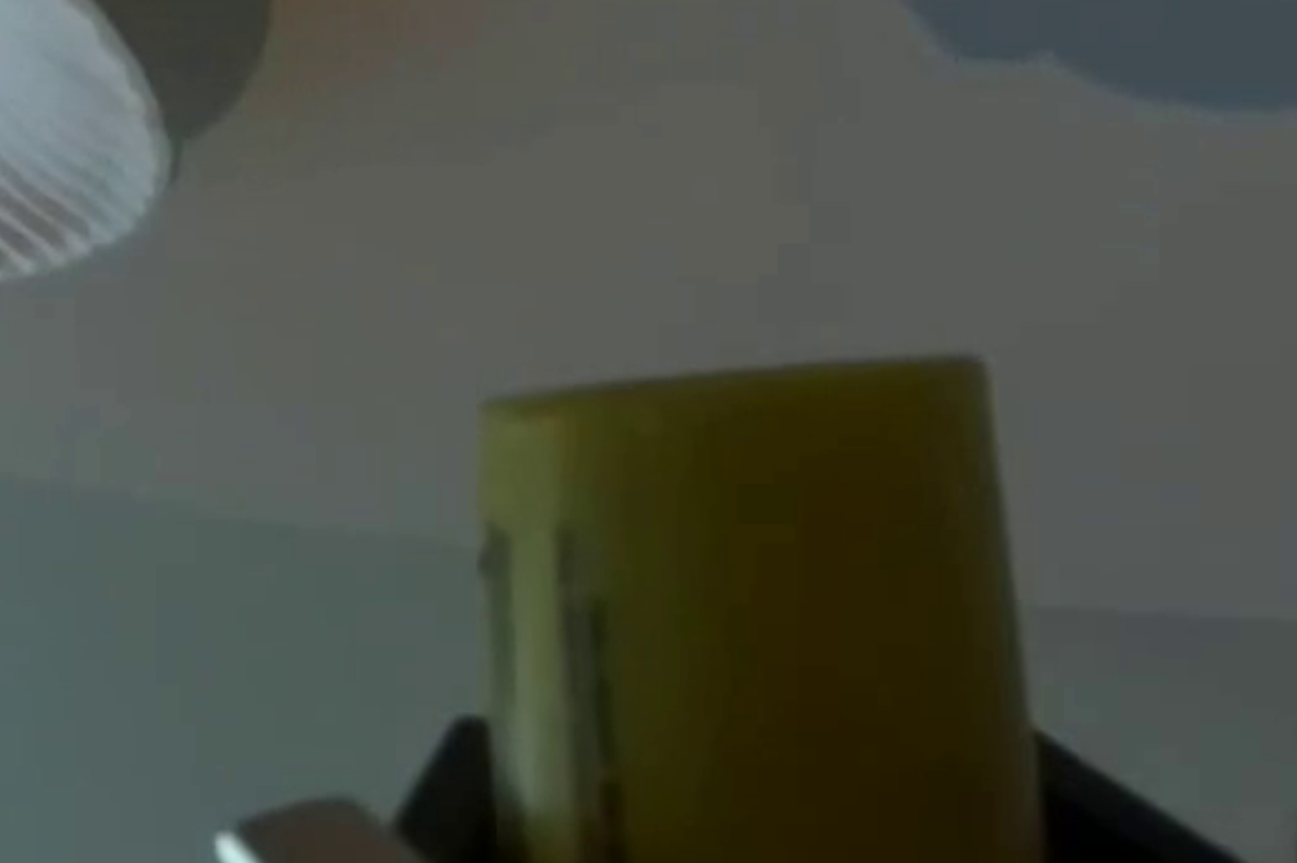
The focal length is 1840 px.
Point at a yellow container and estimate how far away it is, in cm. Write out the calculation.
Location: (768, 816)
Opposite edges: (501, 851), (1032, 745)
Size in pixels = √((1032 - 501)² + (851 - 745)²) = 541 px
Real size ≈ 3.8 cm
Distance from the camera = focal length × real size / size in pixels = 1840 × 3.8 / 541 = 12.9 cm
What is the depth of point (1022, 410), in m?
0.335
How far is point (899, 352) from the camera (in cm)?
31.5
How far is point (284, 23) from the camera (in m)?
0.225
